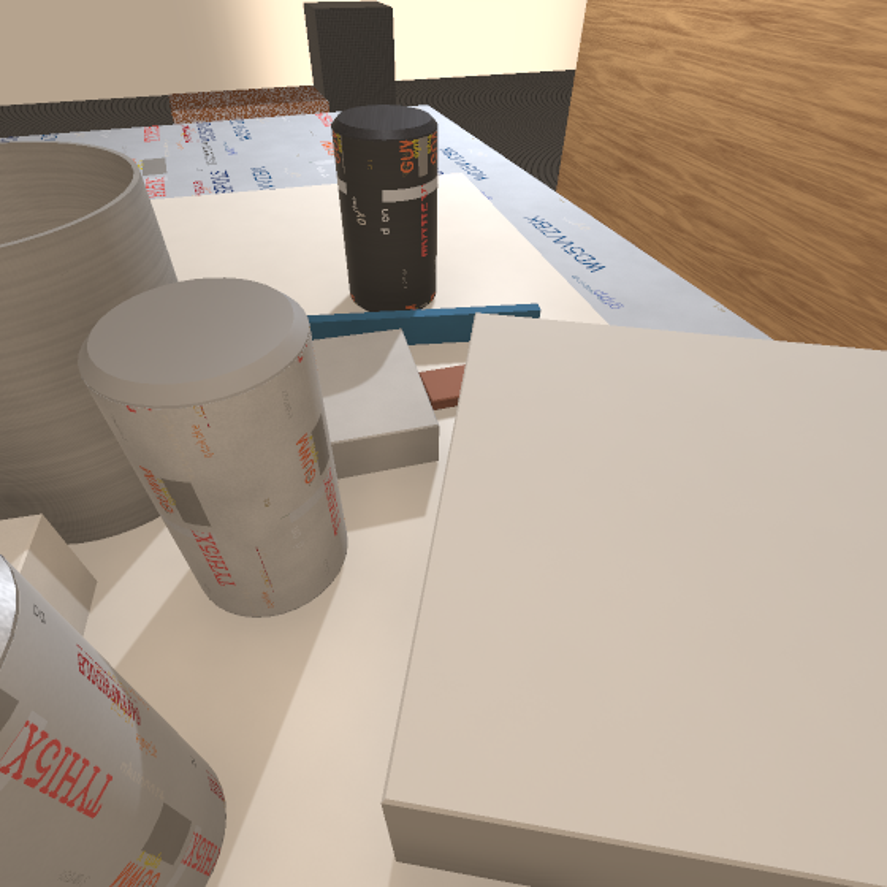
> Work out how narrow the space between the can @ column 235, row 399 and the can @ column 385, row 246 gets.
17.3 cm.
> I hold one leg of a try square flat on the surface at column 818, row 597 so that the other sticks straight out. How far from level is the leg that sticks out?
90°.
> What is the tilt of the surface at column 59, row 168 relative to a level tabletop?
90°.
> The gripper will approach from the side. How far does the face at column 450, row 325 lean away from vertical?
0°.
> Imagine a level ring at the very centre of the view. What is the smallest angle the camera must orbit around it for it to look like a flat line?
45°.
